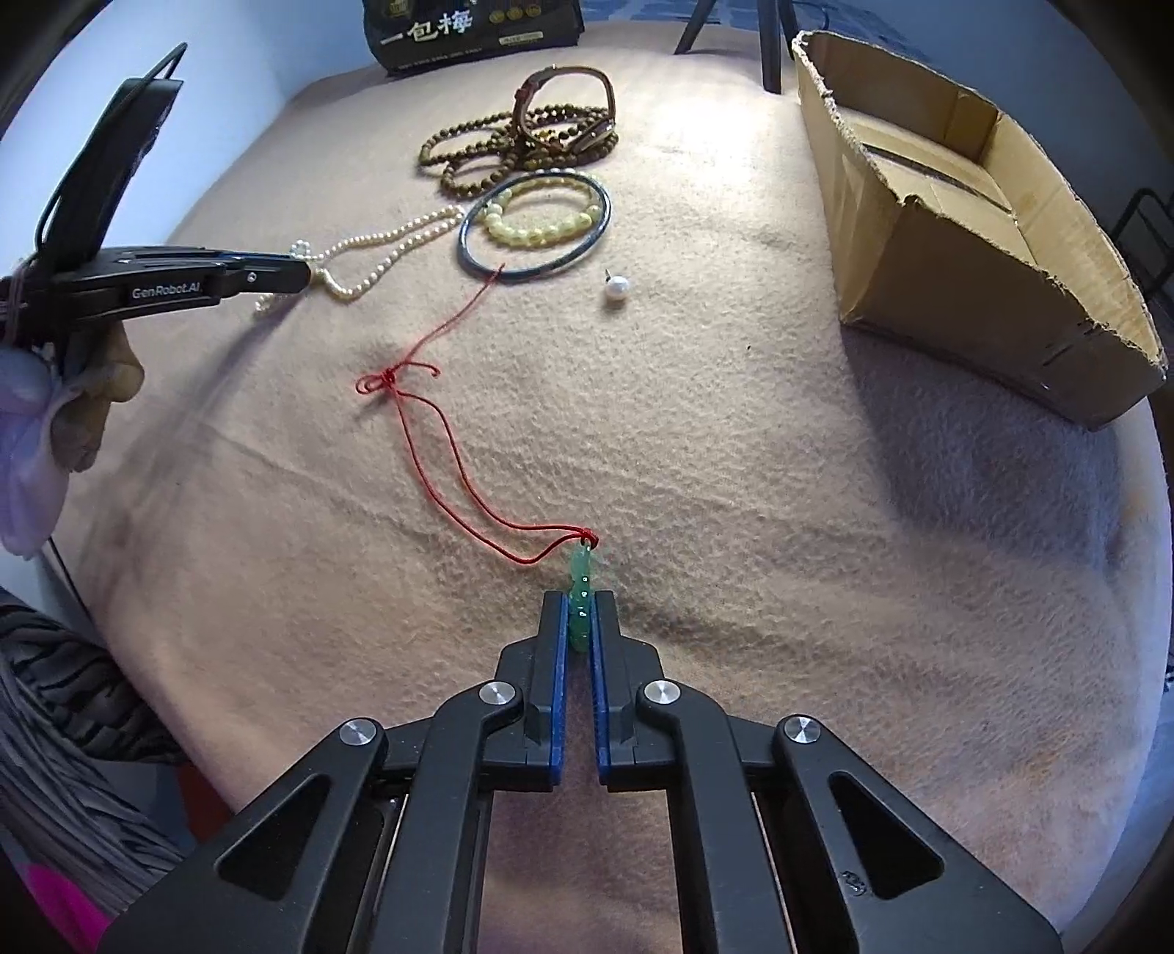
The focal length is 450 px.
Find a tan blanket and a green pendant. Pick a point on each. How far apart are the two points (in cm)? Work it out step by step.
Tan blanket: at (837, 528), depth ≈ 12.1 cm
Green pendant: at (580, 561), depth ≈ 12.7 cm
Offset in the image plane ≈ 7.8 cm
Depth offset = 12.7 - 12.1 = 0.6 cm
Total distance = √(offset in the image plane² + depth offset²) = √(7.8² + 0.6²) = 7.8 cm
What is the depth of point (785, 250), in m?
0.157
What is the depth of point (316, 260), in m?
0.205
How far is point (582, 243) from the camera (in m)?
0.167
